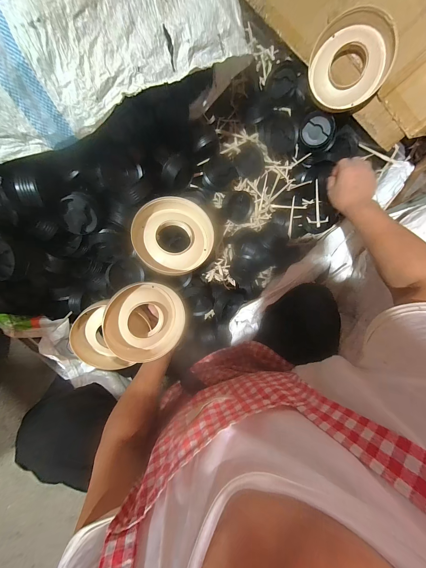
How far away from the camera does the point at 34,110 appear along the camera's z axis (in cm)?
27.3

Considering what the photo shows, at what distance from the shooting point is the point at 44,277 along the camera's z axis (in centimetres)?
44.7

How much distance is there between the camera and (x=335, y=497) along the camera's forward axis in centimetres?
14.6

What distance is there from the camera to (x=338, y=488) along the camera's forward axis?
150 mm

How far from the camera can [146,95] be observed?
0.389 m

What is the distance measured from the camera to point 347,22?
0.434 m

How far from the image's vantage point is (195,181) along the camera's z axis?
52.7 centimetres

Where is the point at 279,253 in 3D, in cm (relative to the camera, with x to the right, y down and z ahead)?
(15.9, -7.4, 52.8)

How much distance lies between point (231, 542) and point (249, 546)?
13mm

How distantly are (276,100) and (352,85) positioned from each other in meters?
0.161

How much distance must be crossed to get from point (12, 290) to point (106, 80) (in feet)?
1.269

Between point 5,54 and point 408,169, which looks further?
point 408,169

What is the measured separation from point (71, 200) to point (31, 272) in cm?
16.1

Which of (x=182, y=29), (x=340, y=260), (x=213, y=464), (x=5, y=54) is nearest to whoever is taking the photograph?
(x=213, y=464)

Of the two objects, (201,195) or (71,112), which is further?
(201,195)

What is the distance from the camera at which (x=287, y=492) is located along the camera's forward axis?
6.30 inches

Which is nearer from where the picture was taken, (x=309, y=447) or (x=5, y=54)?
(x=309, y=447)

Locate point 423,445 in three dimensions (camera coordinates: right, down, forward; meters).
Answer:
(0.131, 0.101, 0.137)

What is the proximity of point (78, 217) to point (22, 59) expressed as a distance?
0.692 ft

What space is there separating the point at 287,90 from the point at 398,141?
28.2 cm

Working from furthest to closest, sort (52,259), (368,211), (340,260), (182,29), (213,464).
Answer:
(340,260) > (52,259) > (368,211) > (182,29) > (213,464)

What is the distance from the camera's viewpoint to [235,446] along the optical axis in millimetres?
220

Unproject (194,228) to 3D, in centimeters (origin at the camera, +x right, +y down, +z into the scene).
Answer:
(-4.0, -12.1, 47.6)
